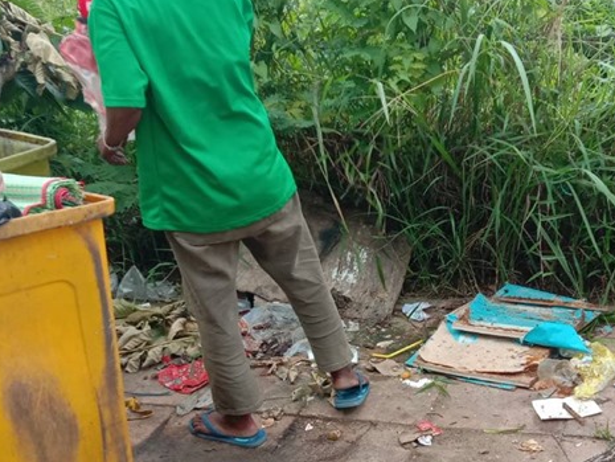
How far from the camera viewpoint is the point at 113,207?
277 centimetres

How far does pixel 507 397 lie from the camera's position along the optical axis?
3.63 meters

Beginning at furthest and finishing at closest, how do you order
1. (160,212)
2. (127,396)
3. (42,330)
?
(127,396) > (160,212) > (42,330)

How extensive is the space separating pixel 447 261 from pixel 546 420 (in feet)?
4.22

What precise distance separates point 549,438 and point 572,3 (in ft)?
6.94

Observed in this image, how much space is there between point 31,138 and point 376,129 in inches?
59.7

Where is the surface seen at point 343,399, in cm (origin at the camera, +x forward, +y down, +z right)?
(363, 62, 13)

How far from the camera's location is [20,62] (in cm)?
446

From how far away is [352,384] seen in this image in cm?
364

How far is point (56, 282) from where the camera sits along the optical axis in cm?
272

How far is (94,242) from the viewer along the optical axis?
2.77m

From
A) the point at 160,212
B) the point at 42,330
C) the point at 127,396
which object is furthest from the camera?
the point at 127,396

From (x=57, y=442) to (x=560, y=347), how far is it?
1.98 m

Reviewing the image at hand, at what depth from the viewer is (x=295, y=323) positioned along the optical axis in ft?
14.6

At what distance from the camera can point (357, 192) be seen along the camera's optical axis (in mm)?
4610

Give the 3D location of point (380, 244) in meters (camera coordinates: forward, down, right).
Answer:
(4.58, 0.06, 0.34)

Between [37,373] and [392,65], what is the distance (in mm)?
2261

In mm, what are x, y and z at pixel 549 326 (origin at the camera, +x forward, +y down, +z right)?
(3903, 378, 964)

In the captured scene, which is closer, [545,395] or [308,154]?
[545,395]

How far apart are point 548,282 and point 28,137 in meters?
2.28

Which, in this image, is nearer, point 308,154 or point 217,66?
point 217,66

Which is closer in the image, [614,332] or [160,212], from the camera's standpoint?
[160,212]

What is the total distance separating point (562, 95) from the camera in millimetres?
4316
